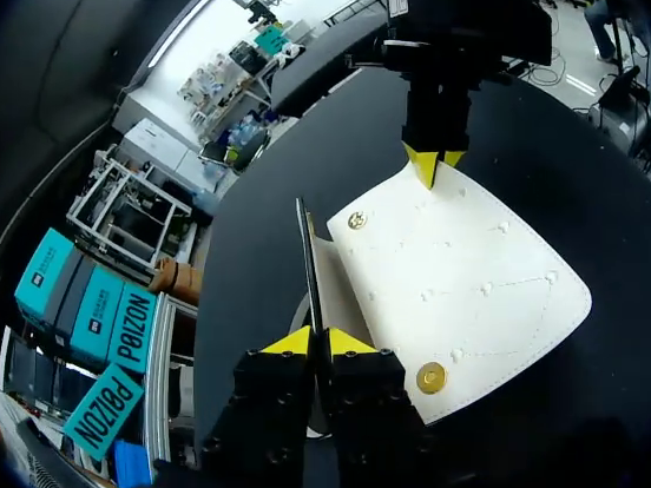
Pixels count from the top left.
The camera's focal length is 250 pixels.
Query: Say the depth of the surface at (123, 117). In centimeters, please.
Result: ~324.5 cm
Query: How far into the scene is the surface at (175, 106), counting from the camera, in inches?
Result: ~154.5 in
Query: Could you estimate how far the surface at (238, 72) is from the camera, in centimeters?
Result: ~376.9 cm
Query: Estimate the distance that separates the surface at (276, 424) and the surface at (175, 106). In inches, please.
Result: ~226.6 in
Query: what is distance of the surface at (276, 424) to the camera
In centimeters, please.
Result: ~5.8 cm
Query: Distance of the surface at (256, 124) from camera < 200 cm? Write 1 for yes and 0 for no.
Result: 0
